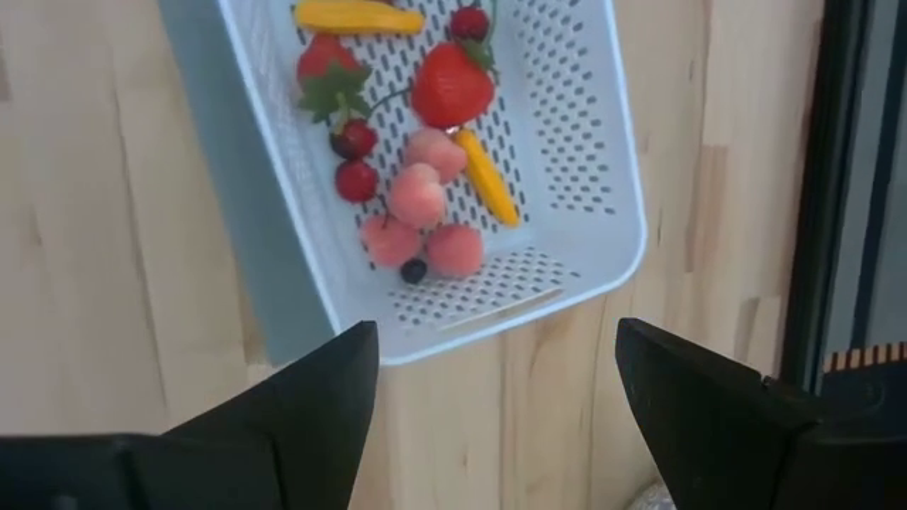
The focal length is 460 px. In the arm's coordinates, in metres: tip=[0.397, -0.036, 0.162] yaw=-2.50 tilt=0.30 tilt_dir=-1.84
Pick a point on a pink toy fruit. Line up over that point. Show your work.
Pink toy fruit: pixel (455, 250)
Going straight down, the gripper lands at: (411, 245)
Gap right in the picture ≈ 0.024 m
Gap up in the picture ≈ -0.003 m
Picture right, in the arm's axes = (cos(yaw), sin(yaw)) = (cos(-2.50), sin(-2.50)) = (-0.801, -0.598)
Picture up, in the arm's axes = (-sin(yaw), cos(yaw)) = (0.598, -0.801)
Move = gap right · picture right + gap up · picture up = 0.024 · (-0.801, -0.598) + (-0.003) · (0.598, -0.801) = (-0.021, -0.012) m
New position = tip + move = (0.397, -0.036) + (-0.021, -0.012) = (0.376, -0.048) m
Length of the move = √((-0.021)² + (-0.012)²) = 0.024 m
Lined up already (within 0.02 m)? 0.024 ≥ 0.02, so no
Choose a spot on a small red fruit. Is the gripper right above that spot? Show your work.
Small red fruit: pixel (357, 176)
Going straight down, the gripper lands at: (411, 245)
Gap right in the picture ≈ -0.027 m
Gap up in the picture ≈ 0.036 m
Picture right, in the arm's axes = (cos(yaw), sin(yaw)) = (cos(-2.50), sin(-2.50)) = (-0.801, -0.598)
Picture up, in the arm's axes = (-sin(yaw), cos(yaw)) = (0.598, -0.801)
Move = gap right · picture right + gap up · picture up = -0.027 · (-0.801, -0.598) + 0.036 · (0.598, -0.801) = (0.043, -0.013) m
New position = tip + move = (0.397, -0.036) + (0.043, -0.013) = (0.440, -0.049) m
Length of the move = √(0.043² + (-0.013)²) = 0.045 m
Lined up (within 0.02 m)? 0.045 ≥ 0.02, so no
